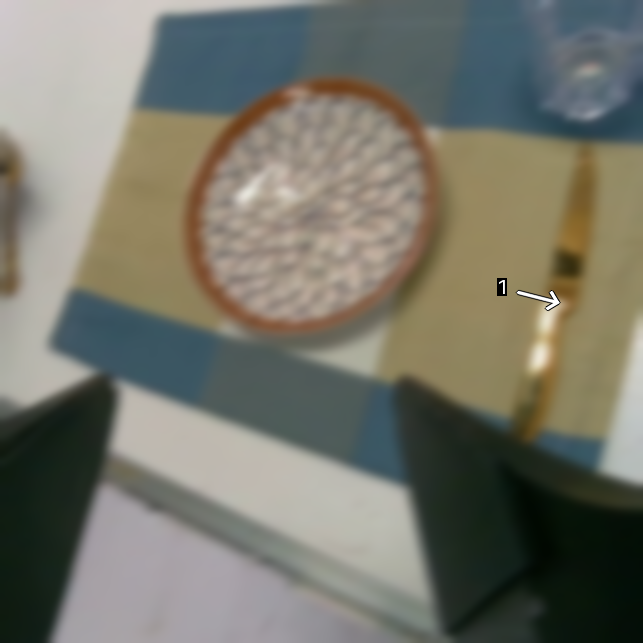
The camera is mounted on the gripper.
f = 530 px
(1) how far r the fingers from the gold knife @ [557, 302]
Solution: Approx. 27.0 cm.
